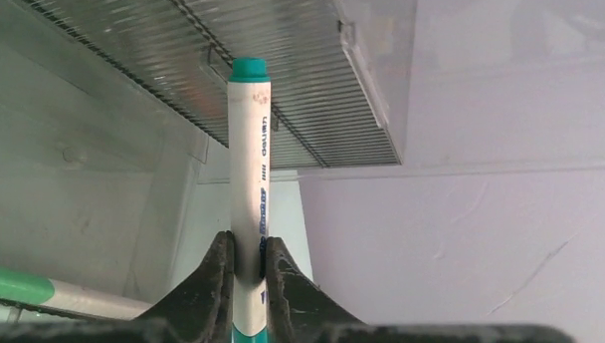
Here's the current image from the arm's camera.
Input: Depth reading at the white teal-capped marker near (248, 168)?
Output: 12.4 cm
Input: Please tell me the depth of the green-capped marker near (49, 292) as seen from the camera.
Output: 18.7 cm
Input: Is the spot at pixel (504, 203) further back in the scene than the spot at pixel (30, 153)? (Y/N)
Output: Y
Input: Work out which of the spot at pixel (488, 44) and the spot at pixel (147, 59) is closer to the camera.
Output: the spot at pixel (147, 59)
Input: How far is it from the white teal-capped marker near (248, 168) over to the green-capped marker near (49, 292)?
Output: 13.5 cm
Input: Measure the spot at pixel (437, 272) to the spot at pixel (25, 308), straight line.
Output: 52.1 cm
Input: In terms of depth, which comes first from the camera: the spot at pixel (437, 272) or the spot at pixel (25, 308)?
Output: the spot at pixel (25, 308)
